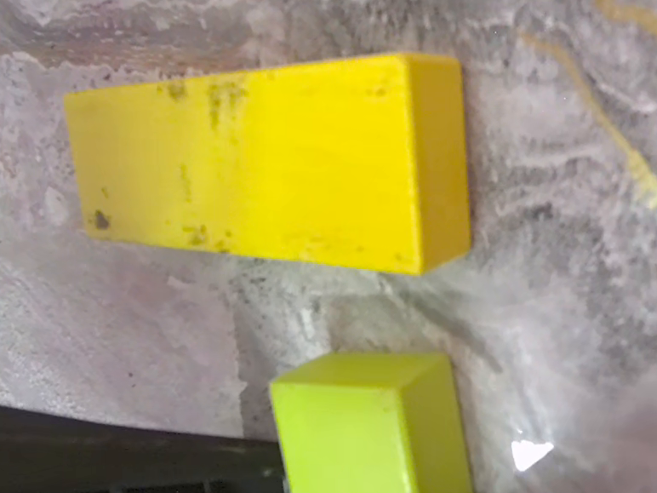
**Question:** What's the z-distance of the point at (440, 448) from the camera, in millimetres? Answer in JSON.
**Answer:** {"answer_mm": 93}

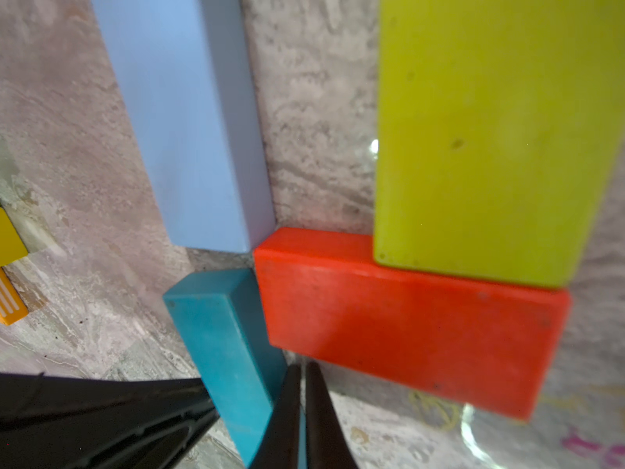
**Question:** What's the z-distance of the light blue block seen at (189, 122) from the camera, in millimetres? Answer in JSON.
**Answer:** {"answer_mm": 55}

